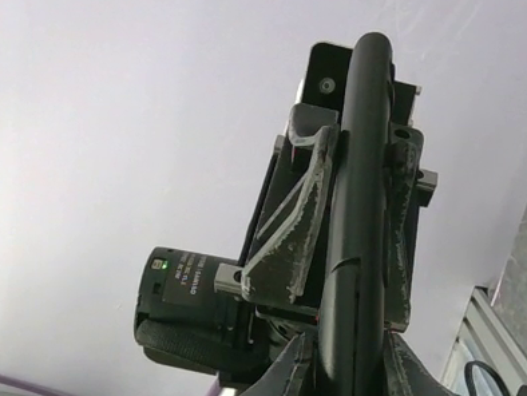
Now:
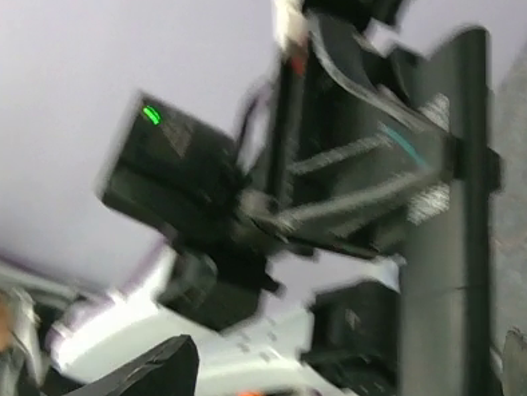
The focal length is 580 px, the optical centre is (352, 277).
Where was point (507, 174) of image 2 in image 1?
out of view
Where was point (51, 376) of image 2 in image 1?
out of view
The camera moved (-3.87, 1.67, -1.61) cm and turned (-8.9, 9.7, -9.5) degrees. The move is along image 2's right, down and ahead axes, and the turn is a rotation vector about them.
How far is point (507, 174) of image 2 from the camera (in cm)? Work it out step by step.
In image 1: out of view, so can't triangulate
Depth: about 57.4 cm
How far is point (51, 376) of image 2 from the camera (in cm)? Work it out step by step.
In image 1: out of view, so can't triangulate
Depth: about 49.3 cm
